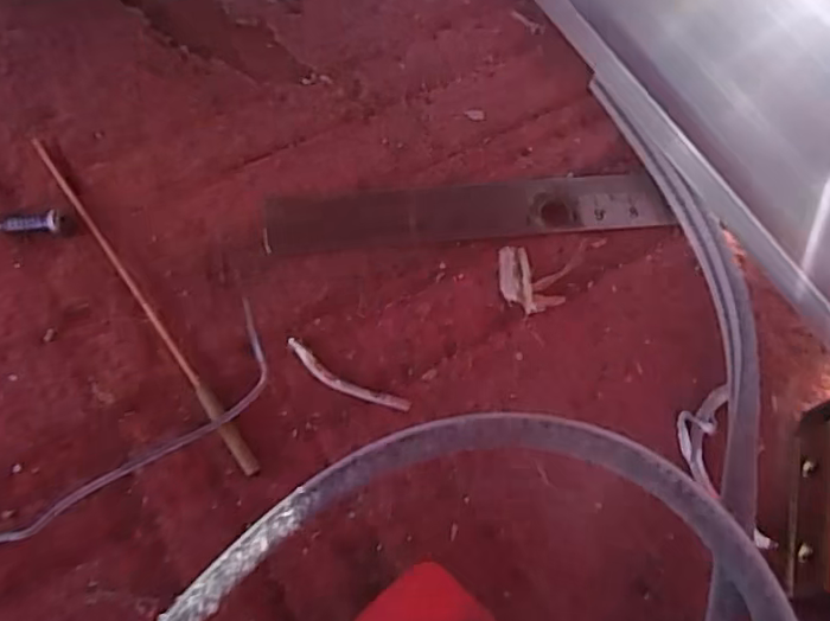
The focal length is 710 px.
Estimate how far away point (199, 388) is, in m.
0.173
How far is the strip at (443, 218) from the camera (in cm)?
19.5
